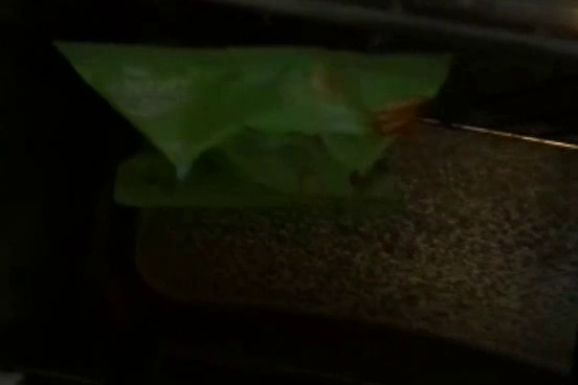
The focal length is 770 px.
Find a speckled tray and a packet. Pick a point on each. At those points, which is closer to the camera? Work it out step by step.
Speckled tray: pixel (519, 242), depth ≈ 30.8 cm
Packet: pixel (247, 116), depth ≈ 14.9 cm
Depths: 14.9 < 30.8
Closer to the camera: packet
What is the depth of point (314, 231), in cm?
30.9
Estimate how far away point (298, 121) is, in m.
0.148
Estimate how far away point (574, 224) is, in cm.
30.6
